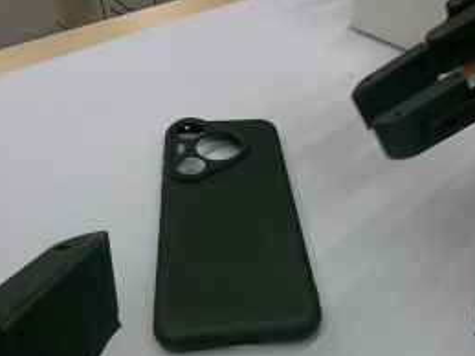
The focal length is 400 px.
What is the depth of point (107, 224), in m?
0.228
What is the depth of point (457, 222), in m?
0.242
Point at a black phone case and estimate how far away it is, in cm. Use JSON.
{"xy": [235, 285], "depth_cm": 19.6}
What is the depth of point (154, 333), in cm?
18.0
